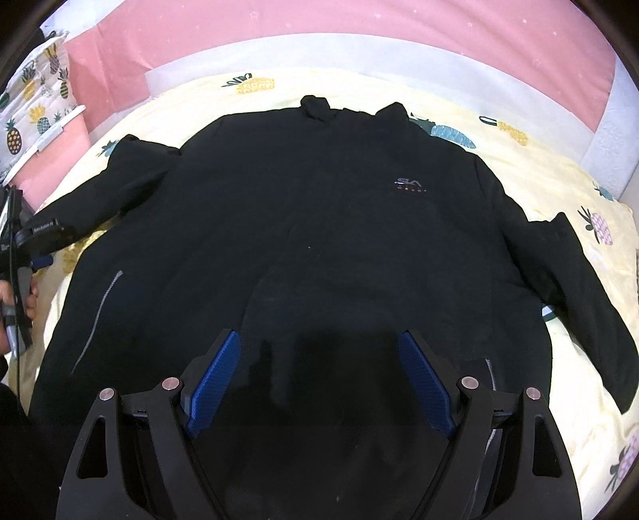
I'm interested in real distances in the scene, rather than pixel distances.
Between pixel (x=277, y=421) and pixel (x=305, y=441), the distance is 2.1 cm.
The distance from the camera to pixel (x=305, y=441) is 11.8 cm.
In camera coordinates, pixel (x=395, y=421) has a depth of 12.4 cm.
